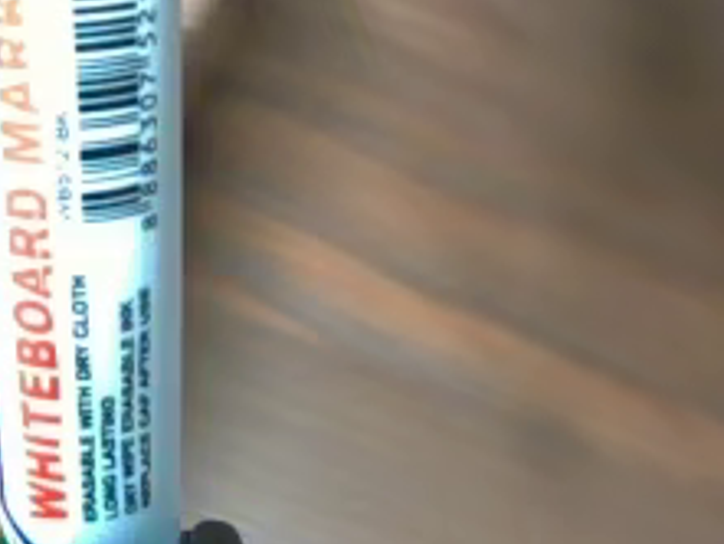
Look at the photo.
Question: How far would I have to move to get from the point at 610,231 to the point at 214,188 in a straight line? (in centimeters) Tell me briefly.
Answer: The Euclidean distance from the point at 610,231 to the point at 214,188 measures 9.8 centimeters.

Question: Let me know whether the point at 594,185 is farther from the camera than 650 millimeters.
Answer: No

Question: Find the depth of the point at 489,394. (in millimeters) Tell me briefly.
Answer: The point at 489,394 has a depth from the camera of 277 millimeters.

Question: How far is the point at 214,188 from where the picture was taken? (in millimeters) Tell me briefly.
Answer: In camera coordinates, the point at 214,188 has a depth of 280 millimeters.

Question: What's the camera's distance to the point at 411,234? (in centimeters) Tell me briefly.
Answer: From the lens, the point at 411,234 is about 28.1 centimeters away.

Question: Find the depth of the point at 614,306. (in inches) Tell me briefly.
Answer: The depth of the point at 614,306 is 11.1 inches.

